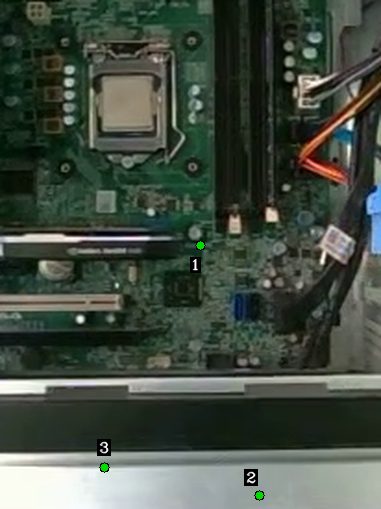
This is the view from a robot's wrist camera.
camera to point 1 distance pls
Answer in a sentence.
It's roughly 43.2 centimetres from the lens.

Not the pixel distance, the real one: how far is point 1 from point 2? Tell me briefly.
Roughly 15.7 centimetres in a straight line.

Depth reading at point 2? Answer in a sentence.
The depth is 44.6 centimetres.

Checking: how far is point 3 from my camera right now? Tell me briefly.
About 45.1 centimetres from the camera.

